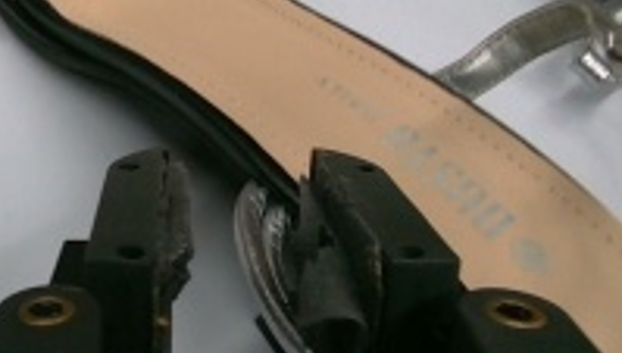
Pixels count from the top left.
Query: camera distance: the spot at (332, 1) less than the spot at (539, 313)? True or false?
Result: False.
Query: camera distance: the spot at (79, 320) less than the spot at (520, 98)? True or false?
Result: True.
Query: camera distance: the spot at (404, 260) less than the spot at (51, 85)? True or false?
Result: True.
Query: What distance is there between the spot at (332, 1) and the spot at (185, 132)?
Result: 77 millimetres.
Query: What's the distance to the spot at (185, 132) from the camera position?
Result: 175 millimetres.
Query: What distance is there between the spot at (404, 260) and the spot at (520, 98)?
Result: 165 millimetres.
